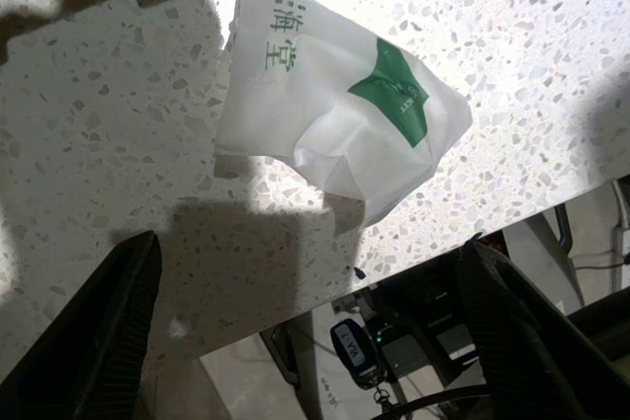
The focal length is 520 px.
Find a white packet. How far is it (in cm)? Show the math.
Pixel: (340, 107)
Edge pixels: (296, 171), (367, 31)
Apparent span = √((367 − 296)² + (171 − 31)²) = 157 px
Actual span ≈ 5.1 cm
Distance = focal length × actual span ÷ apparent span = 520 × 5.1 ÷ 157 = 16.9 cm
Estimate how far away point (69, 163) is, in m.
0.178
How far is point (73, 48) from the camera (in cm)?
16.6
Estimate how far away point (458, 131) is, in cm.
19.5
